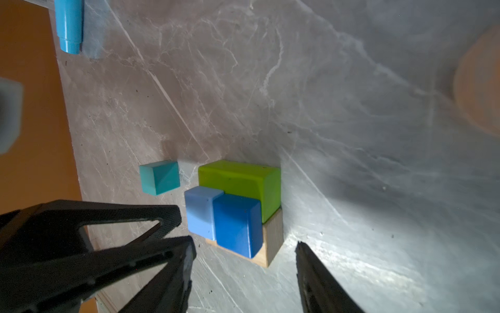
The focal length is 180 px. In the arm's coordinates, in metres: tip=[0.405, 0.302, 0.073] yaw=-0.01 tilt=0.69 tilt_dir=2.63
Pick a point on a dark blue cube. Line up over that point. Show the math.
Dark blue cube: at (237, 225)
Spot straight below the gripper: (260, 234)
Error right in the picture ≈ -0.011 m
Error up in the picture ≈ 0.006 m
Picture right, in the arm's axes = (cos(yaw), sin(yaw)) = (cos(-0.01), sin(-0.01)) = (1.000, -0.010)
Picture up, in the arm's axes = (-sin(yaw), cos(yaw)) = (0.010, 1.000)
Move = error right · picture right + error up · picture up = -0.011 · (1.000, -0.010) + 0.006 · (0.010, 1.000) = (-0.011, 0.006) m
New position = tip + move = (0.405, 0.302) + (-0.011, 0.006) = (0.394, 0.308) m
Distance to move = √((-0.011)² + 0.006²) = 0.013 m
Lined up already (within 0.02 m)? 0.013 < 0.02, so yes
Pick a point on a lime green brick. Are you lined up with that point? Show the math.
Lime green brick: at (237, 181)
Spot straight below the gripper: (260, 234)
Error right in the picture ≈ -0.021 m
Error up in the picture ≈ 0.027 m
Picture right, in the arm's axes = (cos(yaw), sin(yaw)) = (cos(-0.01), sin(-0.01)) = (1.000, -0.010)
Picture up, in the arm's axes = (-sin(yaw), cos(yaw)) = (0.010, 1.000)
Move = error right · picture right + error up · picture up = -0.021 · (1.000, -0.010) + 0.027 · (0.010, 1.000) = (-0.021, 0.027) m
New position = tip + move = (0.405, 0.302) + (-0.021, 0.027) = (0.384, 0.329) m
Distance to move = √((-0.021)² + 0.027²) = 0.034 m
Lined up (within 0.02 m)? 0.034 ≥ 0.02, so no
